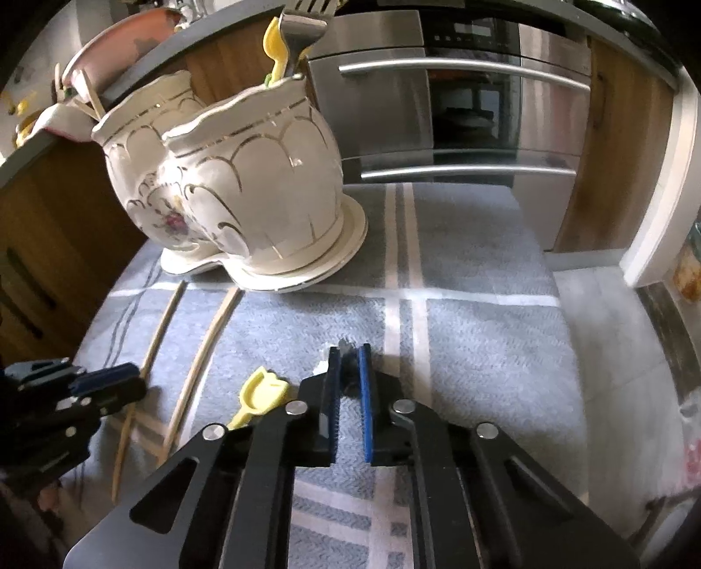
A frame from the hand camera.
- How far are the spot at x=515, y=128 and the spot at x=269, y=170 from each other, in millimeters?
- 546 mm.
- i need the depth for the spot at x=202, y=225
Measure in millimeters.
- 121 mm.
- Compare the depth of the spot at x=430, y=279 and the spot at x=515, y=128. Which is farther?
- The spot at x=515, y=128.
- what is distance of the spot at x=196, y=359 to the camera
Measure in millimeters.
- 147 mm.
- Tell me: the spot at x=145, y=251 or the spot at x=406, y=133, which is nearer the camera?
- The spot at x=145, y=251.
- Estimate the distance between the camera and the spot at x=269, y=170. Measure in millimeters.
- 103 mm.
